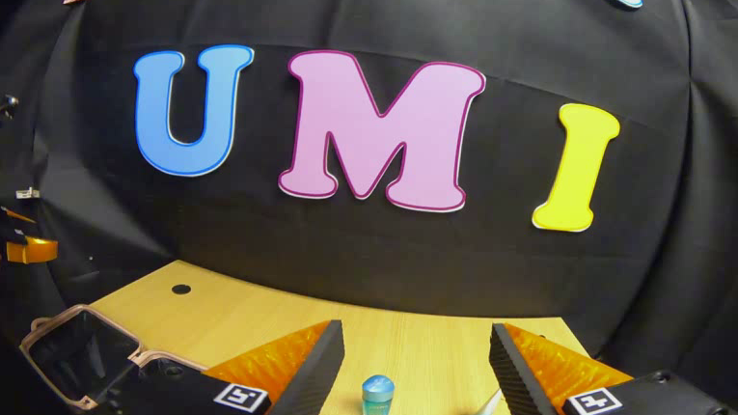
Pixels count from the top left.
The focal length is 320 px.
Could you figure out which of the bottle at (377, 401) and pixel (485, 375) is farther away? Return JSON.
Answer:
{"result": "pixel (485, 375)"}
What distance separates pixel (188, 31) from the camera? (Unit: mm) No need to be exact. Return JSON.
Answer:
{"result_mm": 498}
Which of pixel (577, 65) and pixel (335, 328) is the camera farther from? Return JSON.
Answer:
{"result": "pixel (577, 65)"}
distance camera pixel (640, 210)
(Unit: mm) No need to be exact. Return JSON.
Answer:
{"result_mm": 528}
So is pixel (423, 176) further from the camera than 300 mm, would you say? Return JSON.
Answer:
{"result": true}
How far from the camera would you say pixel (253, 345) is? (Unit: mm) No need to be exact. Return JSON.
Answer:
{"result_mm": 549}
